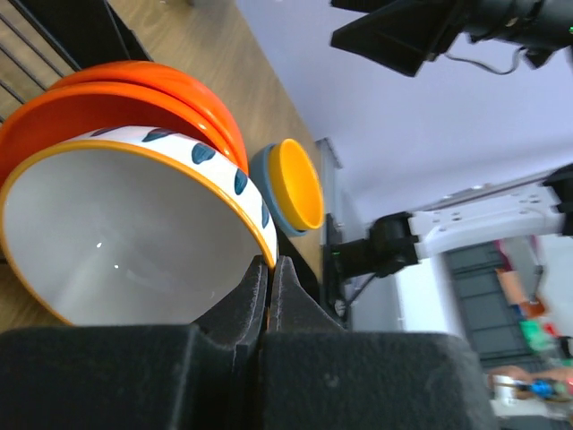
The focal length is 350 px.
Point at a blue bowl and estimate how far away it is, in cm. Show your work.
Position in the image: (260, 163)
Edges: (259, 152), (289, 236)
Size in the image = √((289 − 259)² + (236 − 152)²) = 89 px
Real size ≈ 10.1 cm
Depth = focal length × real size / size in the image = 350 × 10.1 / 89 = 39.7 cm
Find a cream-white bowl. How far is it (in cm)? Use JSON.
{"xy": [132, 226], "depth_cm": 16.9}
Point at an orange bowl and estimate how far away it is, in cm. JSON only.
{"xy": [162, 78], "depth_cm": 15.5}
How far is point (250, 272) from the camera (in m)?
0.12
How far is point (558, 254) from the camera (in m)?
2.32
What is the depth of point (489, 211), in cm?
51.6
